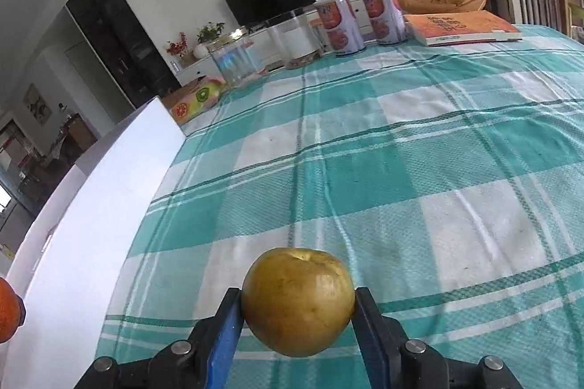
1. If your gaze crosses the photo side to side and lands on the orange book later than the apple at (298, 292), which edge is it heading toward, right or left?
Options: left | right
right
2. If you stood opposite the camera facing the lens, which side is the orange book on, right or left?
Options: left | right
left
